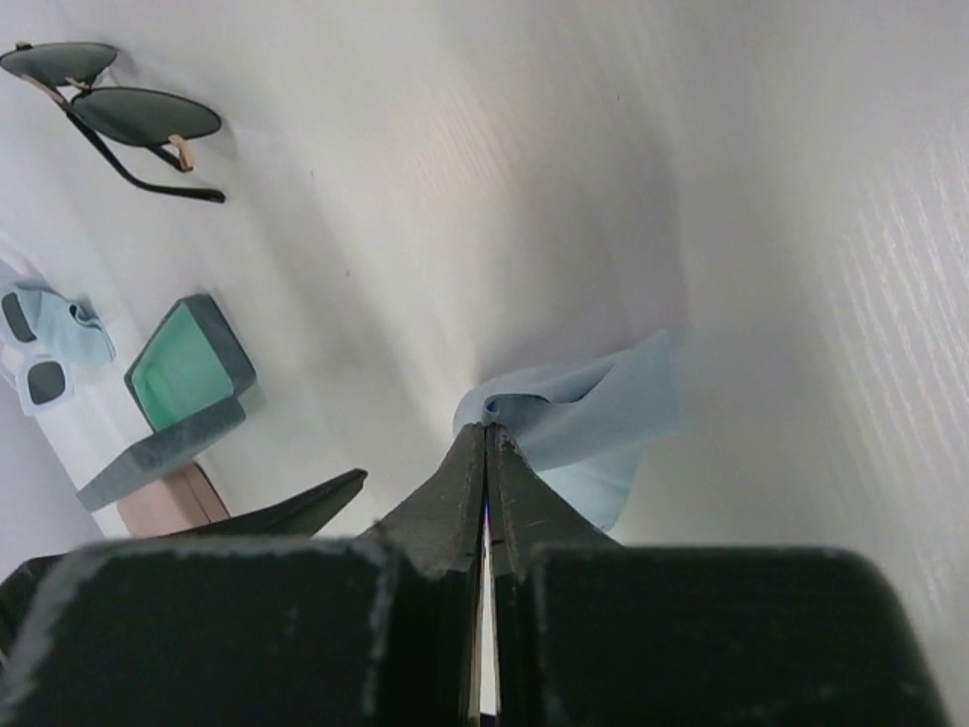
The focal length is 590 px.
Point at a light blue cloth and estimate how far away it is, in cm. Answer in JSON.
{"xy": [71, 333], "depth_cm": 49.4}
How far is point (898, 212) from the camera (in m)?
0.145
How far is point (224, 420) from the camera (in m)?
0.344
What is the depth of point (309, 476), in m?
0.375
